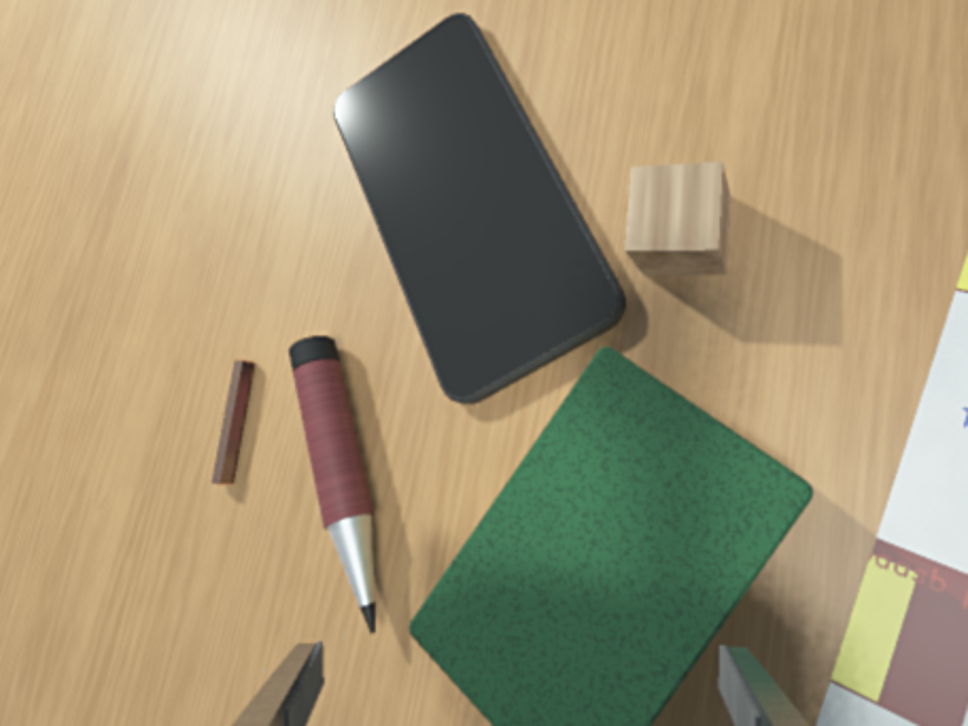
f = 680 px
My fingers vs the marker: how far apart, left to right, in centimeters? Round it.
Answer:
Left: 6cm.
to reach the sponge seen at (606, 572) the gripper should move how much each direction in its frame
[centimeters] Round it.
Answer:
Right: 2cm; up: 0cm; forward: 3cm.
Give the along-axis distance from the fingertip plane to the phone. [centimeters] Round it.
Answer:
12cm.
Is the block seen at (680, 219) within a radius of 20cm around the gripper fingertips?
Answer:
Yes.
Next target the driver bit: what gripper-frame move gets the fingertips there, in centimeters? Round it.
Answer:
Left: 12cm; up: 1cm; forward: 13cm.
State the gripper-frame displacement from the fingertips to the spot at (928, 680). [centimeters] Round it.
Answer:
Right: 10cm; down: 3cm; forward: 3cm.
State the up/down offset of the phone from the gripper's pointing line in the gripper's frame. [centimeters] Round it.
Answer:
Up: 9cm.
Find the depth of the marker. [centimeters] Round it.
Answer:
24cm.
